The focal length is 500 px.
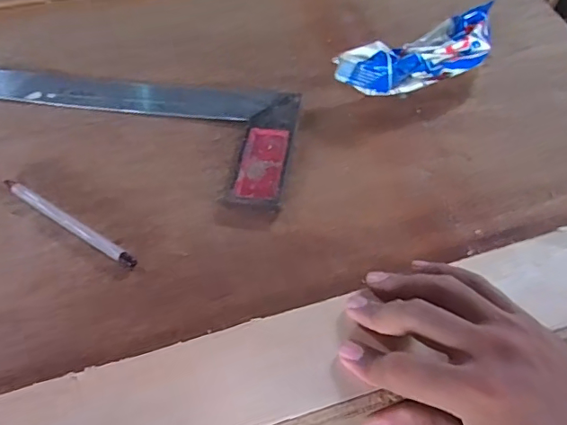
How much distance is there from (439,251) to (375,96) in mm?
163

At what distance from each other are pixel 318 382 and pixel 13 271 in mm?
227

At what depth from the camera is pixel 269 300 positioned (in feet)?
1.119

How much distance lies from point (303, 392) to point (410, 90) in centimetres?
27.5

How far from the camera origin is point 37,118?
1.479 feet

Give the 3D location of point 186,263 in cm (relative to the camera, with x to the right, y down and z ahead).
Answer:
(-6.9, 3.6, 36.2)

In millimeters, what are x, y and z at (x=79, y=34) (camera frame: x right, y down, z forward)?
(-205, -179, 520)

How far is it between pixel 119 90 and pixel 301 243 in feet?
0.769

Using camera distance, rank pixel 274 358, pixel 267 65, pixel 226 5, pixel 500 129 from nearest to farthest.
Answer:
pixel 274 358 → pixel 500 129 → pixel 267 65 → pixel 226 5

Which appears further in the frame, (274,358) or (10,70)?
(10,70)

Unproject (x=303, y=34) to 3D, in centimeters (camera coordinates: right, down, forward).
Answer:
(2.0, -18.0, 50.8)

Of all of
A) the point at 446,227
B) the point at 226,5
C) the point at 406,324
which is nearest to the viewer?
the point at 406,324

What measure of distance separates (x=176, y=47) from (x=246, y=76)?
86 millimetres

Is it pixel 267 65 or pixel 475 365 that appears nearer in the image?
pixel 475 365

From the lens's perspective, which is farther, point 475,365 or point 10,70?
point 10,70

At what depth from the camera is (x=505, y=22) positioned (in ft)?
1.627

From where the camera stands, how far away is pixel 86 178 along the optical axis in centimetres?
41.4

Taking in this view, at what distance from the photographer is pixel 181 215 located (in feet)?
1.272

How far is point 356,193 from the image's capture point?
0.388 metres

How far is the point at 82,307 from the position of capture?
346 millimetres

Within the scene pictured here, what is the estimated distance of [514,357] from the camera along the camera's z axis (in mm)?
253

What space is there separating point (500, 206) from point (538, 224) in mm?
31

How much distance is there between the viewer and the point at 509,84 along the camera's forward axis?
0.446m
